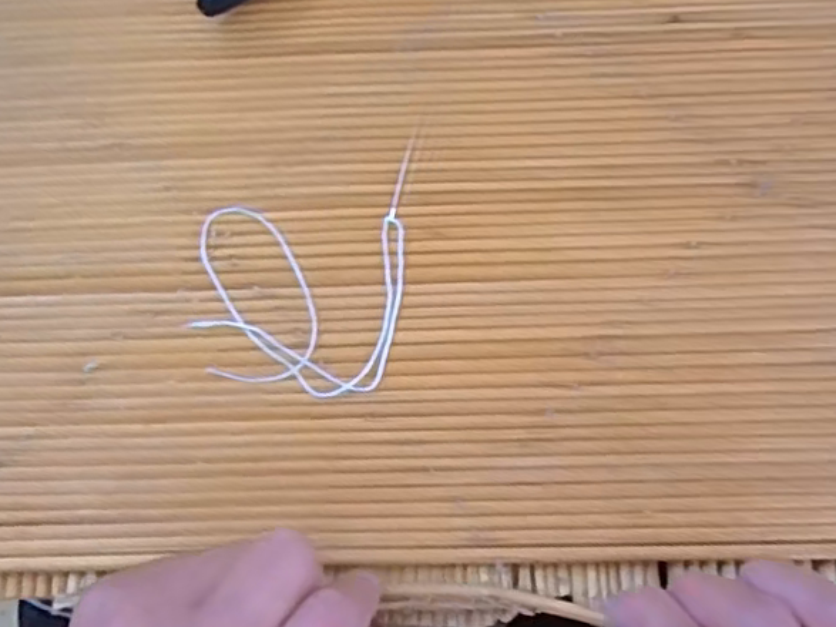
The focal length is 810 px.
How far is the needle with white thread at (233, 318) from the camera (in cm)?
32.0
